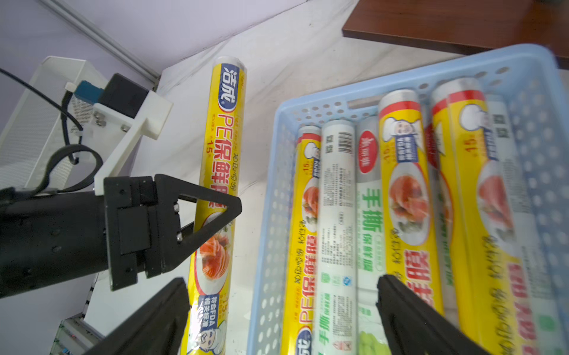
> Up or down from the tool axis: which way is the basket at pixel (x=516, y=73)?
up
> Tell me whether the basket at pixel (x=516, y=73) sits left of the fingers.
no
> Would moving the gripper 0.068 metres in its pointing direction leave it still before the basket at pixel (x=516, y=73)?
yes
